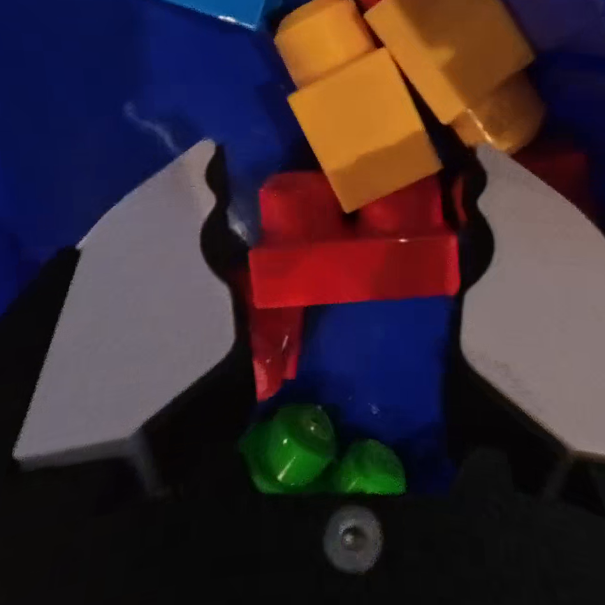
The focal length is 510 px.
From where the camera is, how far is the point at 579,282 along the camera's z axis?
8.2cm

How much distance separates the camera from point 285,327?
7.35 inches

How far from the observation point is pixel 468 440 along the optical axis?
8.1 centimetres

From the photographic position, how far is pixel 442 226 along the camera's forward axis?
5.98 inches

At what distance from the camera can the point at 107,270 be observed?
3.55 inches

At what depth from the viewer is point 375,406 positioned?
223 mm

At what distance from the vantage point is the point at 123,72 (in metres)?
0.169

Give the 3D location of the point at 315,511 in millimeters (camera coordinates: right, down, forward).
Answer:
(2, 20, 58)

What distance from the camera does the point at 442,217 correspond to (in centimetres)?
15.3

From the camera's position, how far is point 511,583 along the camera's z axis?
53 mm
